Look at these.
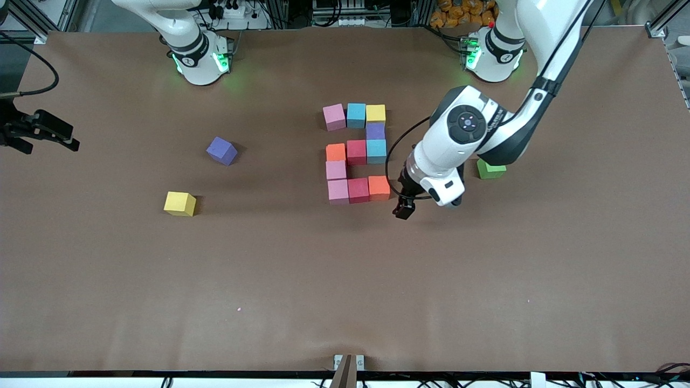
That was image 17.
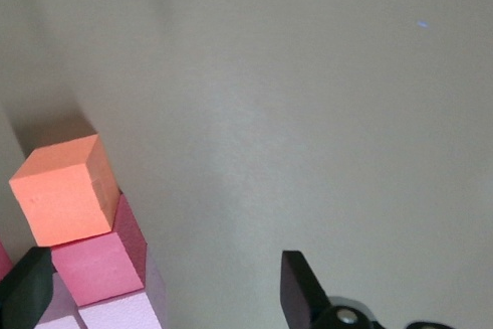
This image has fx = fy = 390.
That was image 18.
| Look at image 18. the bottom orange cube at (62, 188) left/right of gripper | left |
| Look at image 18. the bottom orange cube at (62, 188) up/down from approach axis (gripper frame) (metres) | up by 0.004 |
